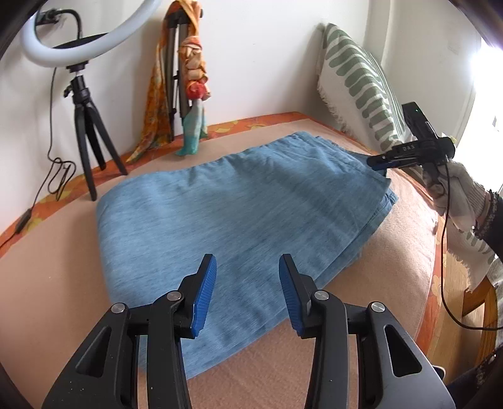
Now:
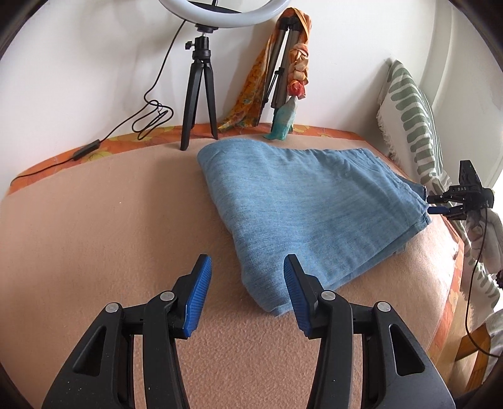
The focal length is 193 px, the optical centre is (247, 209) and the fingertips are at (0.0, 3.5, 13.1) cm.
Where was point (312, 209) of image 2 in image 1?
[214, 247]
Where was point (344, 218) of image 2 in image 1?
[256, 248]
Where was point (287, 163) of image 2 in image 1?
[186, 190]
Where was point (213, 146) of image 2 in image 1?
[105, 198]
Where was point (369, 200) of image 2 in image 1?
[298, 208]
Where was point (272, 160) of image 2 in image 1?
[167, 192]
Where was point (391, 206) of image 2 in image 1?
[331, 207]
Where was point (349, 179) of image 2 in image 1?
[272, 184]
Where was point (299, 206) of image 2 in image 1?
[195, 249]
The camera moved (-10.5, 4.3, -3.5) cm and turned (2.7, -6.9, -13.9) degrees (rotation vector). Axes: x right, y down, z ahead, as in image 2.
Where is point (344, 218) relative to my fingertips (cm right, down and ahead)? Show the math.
In image 1: (256, 248)
Lens distortion: too large to triangulate
Depth ≈ 22.9 cm
Right of the camera ≈ 12.6 cm
Down from the camera ≈ 1.2 cm
Offset = (right, down, depth) − fingertips = (12.6, 1.2, 22.9) − (0.0, 3.5, 13.1) = (12.6, -2.3, 9.8) cm
Would the fingertips close on that exact spot? no
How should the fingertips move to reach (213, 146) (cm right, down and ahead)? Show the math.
In image 1: (105, 198)
Lens distortion: too large to triangulate
Depth ≈ 26.0 cm
Right of the camera ≈ -4.7 cm
Down from the camera ≈ -8.8 cm
Offset = (right, down, depth) − fingertips = (-4.7, -8.8, 26.0) − (0.0, 3.5, 13.1) = (-4.7, -12.3, 12.9) cm
Would the fingertips close on that exact spot? no
